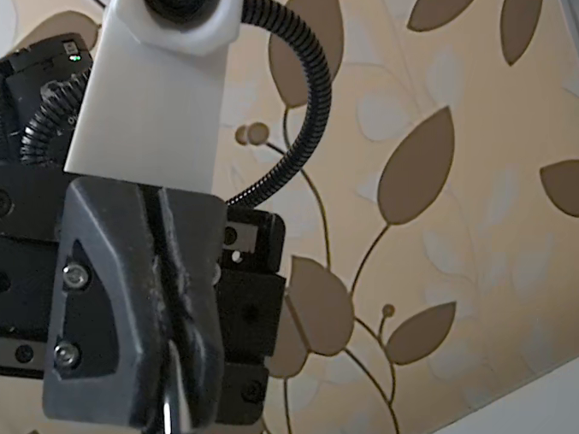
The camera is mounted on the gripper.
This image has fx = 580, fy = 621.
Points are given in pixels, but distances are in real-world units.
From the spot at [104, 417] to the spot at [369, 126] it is 0.682 m.
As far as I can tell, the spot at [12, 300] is 0.164 m from the camera.
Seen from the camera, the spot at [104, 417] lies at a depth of 0.118 m.
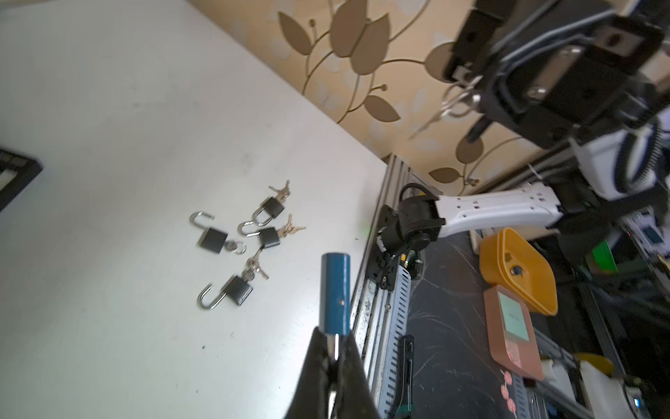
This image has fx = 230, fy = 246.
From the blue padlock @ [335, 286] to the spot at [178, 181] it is 0.394 m.
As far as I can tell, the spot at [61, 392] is 0.231 m from the camera.
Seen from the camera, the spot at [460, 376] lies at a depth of 0.480 m.
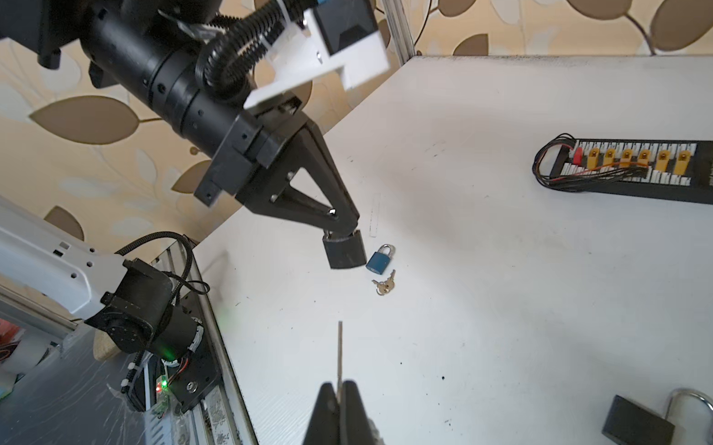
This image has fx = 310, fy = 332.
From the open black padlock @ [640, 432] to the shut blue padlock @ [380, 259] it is 0.265 m.
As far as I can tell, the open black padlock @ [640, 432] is 0.221 m from the camera.
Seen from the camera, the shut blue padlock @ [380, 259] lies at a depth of 0.410 m.
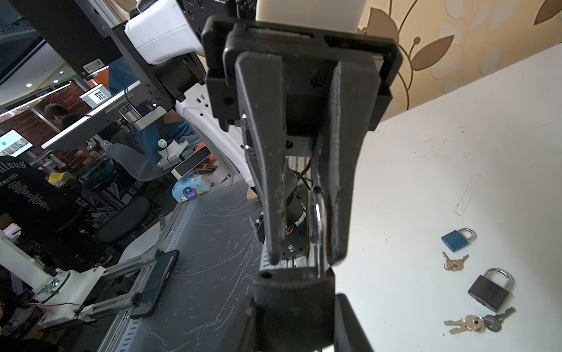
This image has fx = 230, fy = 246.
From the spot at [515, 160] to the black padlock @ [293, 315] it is 0.499 m.
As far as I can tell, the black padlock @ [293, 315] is 0.085 m from the camera.
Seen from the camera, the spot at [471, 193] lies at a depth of 0.372 m.
